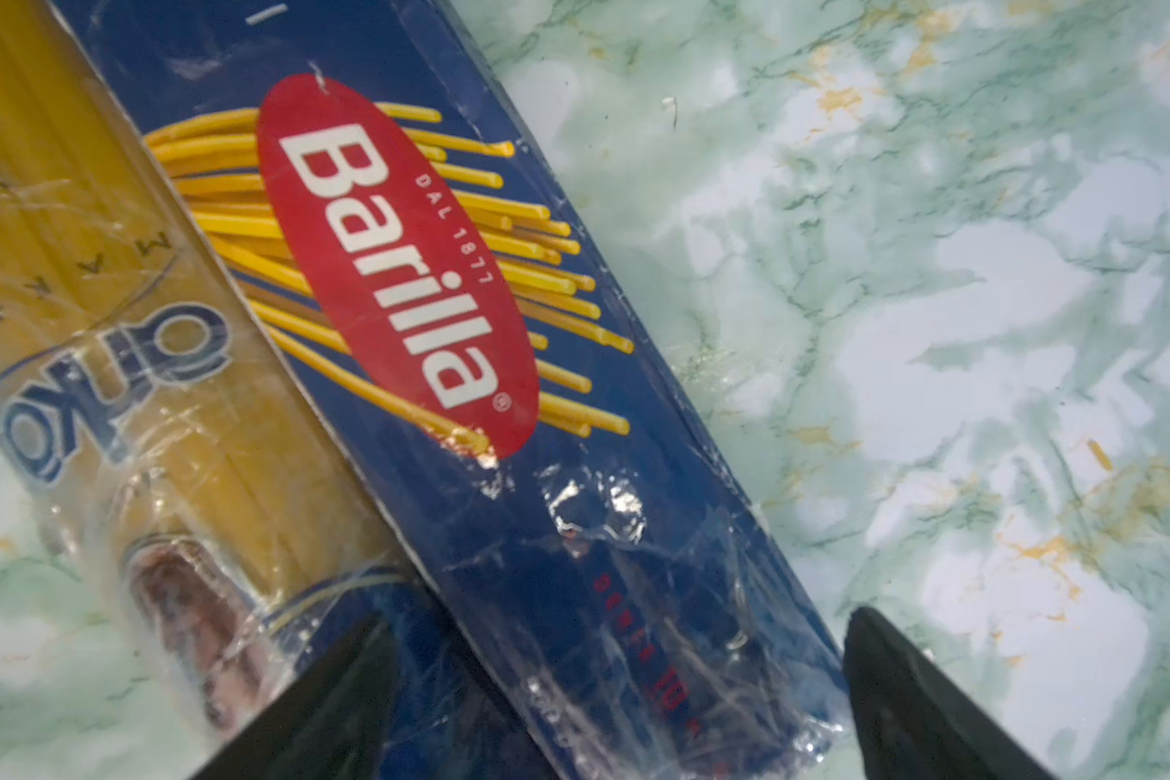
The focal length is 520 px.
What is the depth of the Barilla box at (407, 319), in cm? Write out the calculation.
Actual size ≈ 6.6 cm
Edge pixels: (304, 387), (574, 211)
Apparent size = √((574 - 304)² + (387 - 211)²) = 322 px
Depth = focal length · actual size / apparent size = 520 · 6.6 / 322 = 10.7 cm
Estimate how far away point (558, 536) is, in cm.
10.0
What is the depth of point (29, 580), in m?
0.131
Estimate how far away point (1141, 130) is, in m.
0.167
